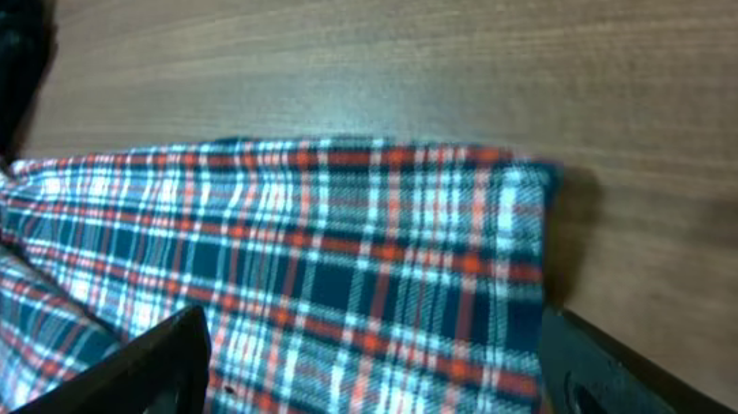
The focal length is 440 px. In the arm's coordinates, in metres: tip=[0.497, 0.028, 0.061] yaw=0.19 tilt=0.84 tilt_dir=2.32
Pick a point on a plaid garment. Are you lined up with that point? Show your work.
Plaid garment: at (349, 245)
Going straight down, the gripper lands at: (482, 312)
Gap right in the image ≈ -0.060 m
Gap up in the image ≈ 0.026 m
Image right, in the arm's axes = (cos(yaw), sin(yaw)) = (cos(0.19), sin(0.19)) = (0.982, 0.189)
Image up, in the arm's axes = (-sin(yaw), cos(yaw)) = (-0.189, 0.982)
Move = gap right · image right + gap up · image up = -0.060 · (0.982, 0.189) + 0.026 · (-0.189, 0.982) = (-0.064, 0.014) m
Target = tip + move = (0.497, 0.028) + (-0.064, 0.014) = (0.433, 0.042) m
Distance to move = √((-0.064)² + 0.014²) = 0.066 m
Lined up (within 0.02 m)? 0.066 ≥ 0.02, so no
